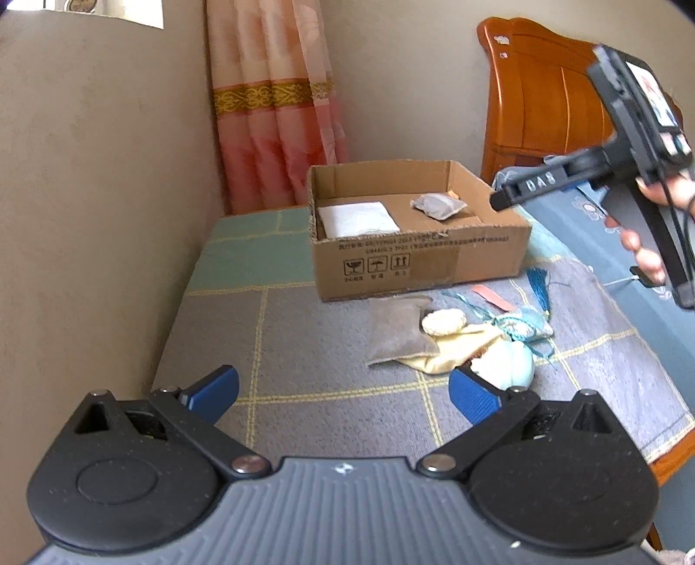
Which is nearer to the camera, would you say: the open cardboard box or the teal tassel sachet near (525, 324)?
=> The teal tassel sachet
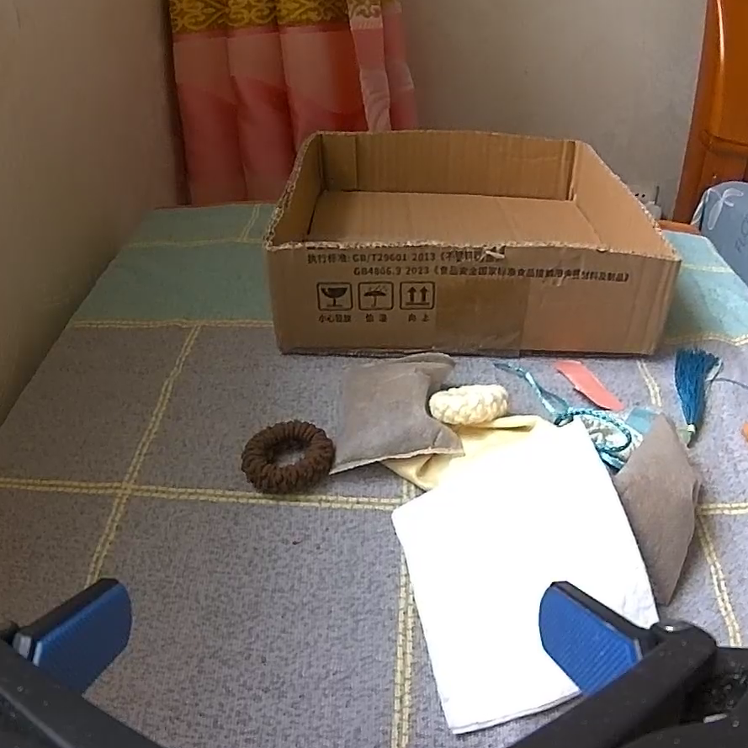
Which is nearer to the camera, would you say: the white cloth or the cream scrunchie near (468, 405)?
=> The white cloth
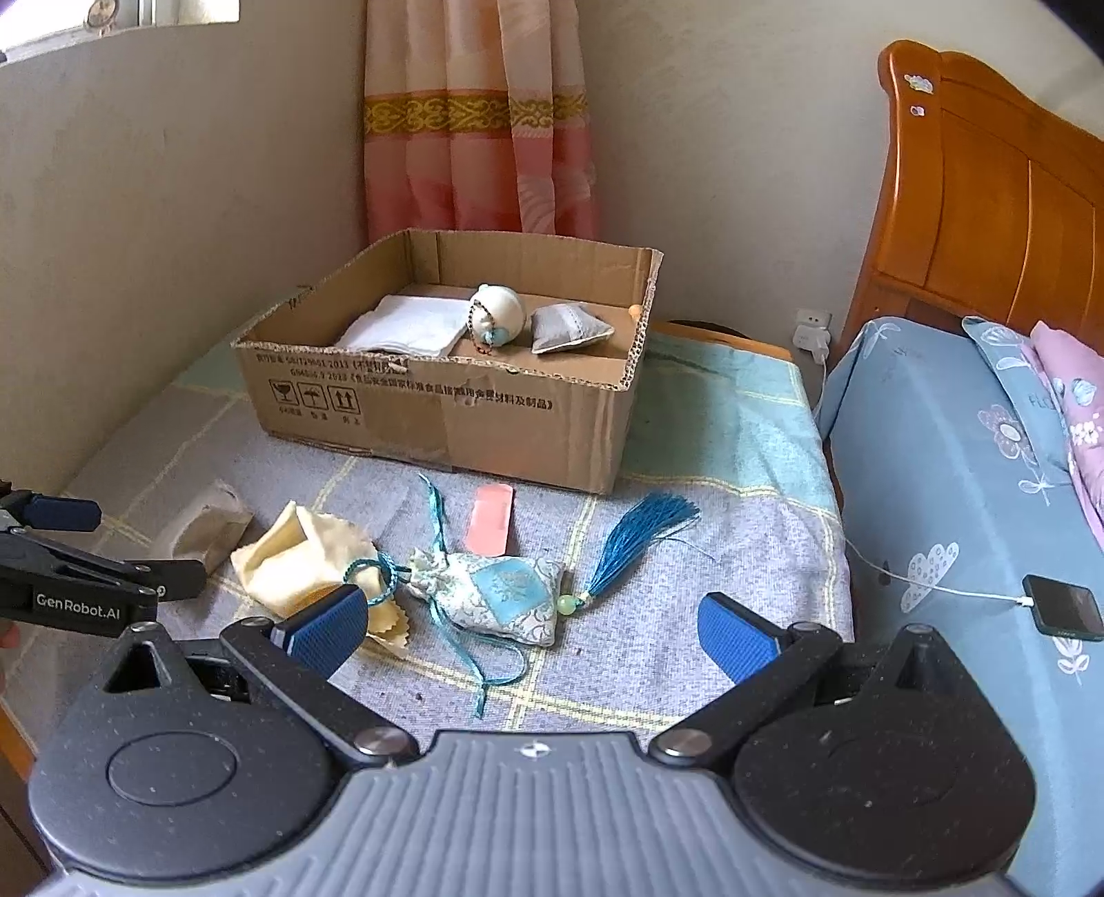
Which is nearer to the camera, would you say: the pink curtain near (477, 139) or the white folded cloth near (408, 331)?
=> The white folded cloth
